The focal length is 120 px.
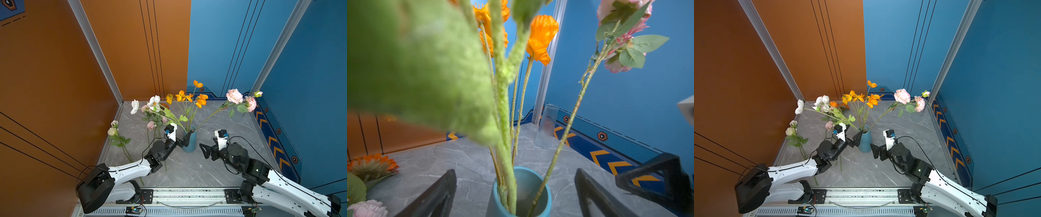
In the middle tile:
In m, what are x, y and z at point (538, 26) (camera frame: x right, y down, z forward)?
(0.029, -0.096, 0.158)

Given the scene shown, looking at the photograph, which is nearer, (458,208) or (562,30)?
(458,208)

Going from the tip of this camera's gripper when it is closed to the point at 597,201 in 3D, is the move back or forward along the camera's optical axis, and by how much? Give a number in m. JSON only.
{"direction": "back", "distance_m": 0.022}

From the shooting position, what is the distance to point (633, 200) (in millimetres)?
423

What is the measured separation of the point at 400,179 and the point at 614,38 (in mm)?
584

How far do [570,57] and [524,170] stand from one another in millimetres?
704

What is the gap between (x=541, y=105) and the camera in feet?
2.869

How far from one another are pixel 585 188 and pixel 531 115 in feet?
2.712

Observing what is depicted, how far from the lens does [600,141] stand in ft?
2.011

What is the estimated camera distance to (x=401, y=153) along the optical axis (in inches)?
17.29

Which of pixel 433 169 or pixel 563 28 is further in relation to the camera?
pixel 563 28

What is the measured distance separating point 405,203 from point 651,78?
34.44 inches

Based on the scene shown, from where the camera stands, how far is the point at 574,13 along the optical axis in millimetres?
676

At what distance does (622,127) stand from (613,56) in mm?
471

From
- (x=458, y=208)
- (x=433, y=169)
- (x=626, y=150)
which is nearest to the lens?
(x=458, y=208)

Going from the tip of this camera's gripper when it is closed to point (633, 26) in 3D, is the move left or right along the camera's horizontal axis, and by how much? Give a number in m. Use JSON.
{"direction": "right", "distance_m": 0.157}

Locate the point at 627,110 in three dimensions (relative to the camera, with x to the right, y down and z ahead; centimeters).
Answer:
(48.3, 1.7, 52.5)

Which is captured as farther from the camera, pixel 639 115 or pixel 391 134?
pixel 639 115

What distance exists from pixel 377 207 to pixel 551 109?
1.915 feet

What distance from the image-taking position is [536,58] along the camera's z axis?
16.4 centimetres

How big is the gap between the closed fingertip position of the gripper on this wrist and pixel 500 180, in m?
0.064

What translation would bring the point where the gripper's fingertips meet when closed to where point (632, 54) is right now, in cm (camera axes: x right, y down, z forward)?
(19.5, -13.2, 10.9)

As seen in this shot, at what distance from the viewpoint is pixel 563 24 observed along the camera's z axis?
72.8 centimetres

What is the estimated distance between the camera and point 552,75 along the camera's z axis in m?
0.808

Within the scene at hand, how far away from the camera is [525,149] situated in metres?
0.583

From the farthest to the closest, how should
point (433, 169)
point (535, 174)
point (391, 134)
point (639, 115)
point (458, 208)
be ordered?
point (639, 115), point (391, 134), point (433, 169), point (458, 208), point (535, 174)

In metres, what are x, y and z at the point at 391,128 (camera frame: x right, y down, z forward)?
(-0.448, 0.077, 0.435)
